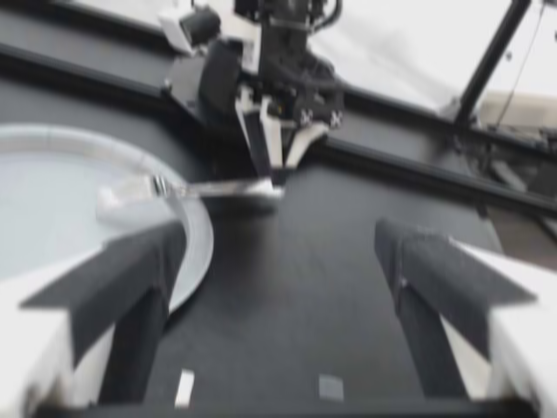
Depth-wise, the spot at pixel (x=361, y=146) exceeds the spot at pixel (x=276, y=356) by 25.1 centimetres.
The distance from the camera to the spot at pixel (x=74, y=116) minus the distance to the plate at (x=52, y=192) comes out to 9.7 centimetres.
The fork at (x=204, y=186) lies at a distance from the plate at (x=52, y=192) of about 13.2 centimetres.
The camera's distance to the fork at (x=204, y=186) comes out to 52.4 centimetres.
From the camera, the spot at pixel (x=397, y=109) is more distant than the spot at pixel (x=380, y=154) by 12.6 centimetres.
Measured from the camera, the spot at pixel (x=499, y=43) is 75.0 centimetres away.
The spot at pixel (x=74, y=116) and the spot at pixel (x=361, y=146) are 32.2 centimetres apart.
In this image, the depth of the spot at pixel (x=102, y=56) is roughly 68.1 centimetres.
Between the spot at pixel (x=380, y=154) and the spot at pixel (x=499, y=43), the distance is 24.7 centimetres.
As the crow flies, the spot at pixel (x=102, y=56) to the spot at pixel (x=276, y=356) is 45.6 centimetres.
